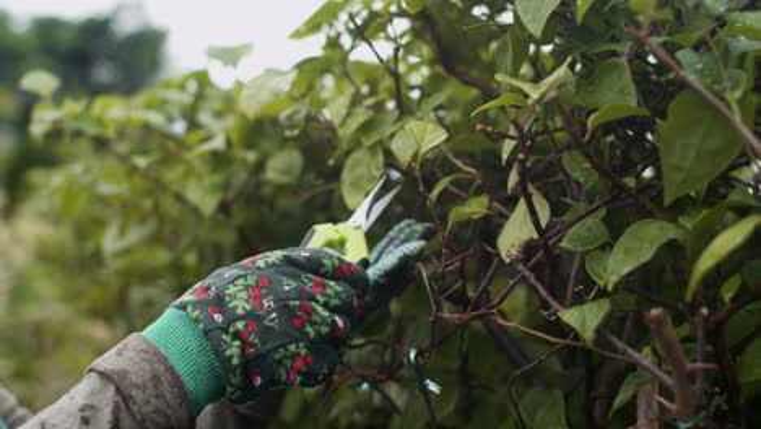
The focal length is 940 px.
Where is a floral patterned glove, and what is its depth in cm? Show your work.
Position in the image: (277, 316)
Edge pixels: (173, 364), (430, 228)
Apparent size = sqrt((430 - 173)^2 + (364 - 228)^2) = 291 px
Real size: about 21.9 cm
Distance = focal length * real size / apparent size = 940 * 21.9 / 291 = 70.7 cm
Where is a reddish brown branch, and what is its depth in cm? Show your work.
Position in the image: (451, 60)
Edge pixels: (417, 15), (487, 98)
Apparent size = sqrt((487 - 417)^2 + (98 - 15)^2) = 109 px
Real size: about 9.4 cm
Distance = focal length * real size / apparent size = 940 * 9.4 / 109 = 81.1 cm
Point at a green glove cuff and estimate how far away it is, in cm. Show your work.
Position in the image: (189, 356)
Edge pixels: (163, 314), (215, 400)
Apparent size = sqrt((215 - 163)^2 + (400 - 314)^2) = 100 px
Real size: about 7.5 cm
Distance = focal length * real size / apparent size = 940 * 7.5 / 100 = 70.5 cm
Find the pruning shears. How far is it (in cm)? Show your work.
Position in the image: (356, 223)
Edge pixels: (301, 246), (402, 177)
Apparent size = sqrt((402 - 301)^2 + (246 - 177)^2) = 122 px
Real size: about 10.1 cm
Distance = focal length * real size / apparent size = 940 * 10.1 / 122 = 77.8 cm
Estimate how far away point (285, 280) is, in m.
0.712
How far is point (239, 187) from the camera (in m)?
0.998
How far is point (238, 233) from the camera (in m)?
1.040
